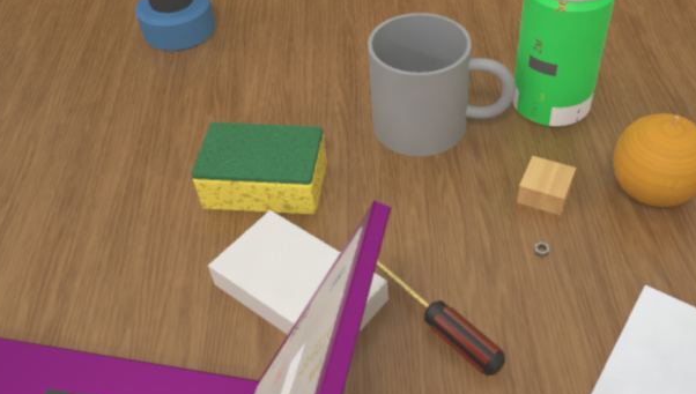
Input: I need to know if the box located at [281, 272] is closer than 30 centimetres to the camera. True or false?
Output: false
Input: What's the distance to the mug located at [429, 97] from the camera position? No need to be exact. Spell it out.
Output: fifty-four centimetres
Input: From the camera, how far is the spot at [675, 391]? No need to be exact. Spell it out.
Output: forty-three centimetres
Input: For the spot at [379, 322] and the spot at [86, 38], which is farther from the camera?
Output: the spot at [86, 38]
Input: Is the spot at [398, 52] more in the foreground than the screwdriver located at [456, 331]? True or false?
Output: false
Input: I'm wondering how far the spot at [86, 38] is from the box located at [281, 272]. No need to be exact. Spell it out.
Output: thirty-seven centimetres
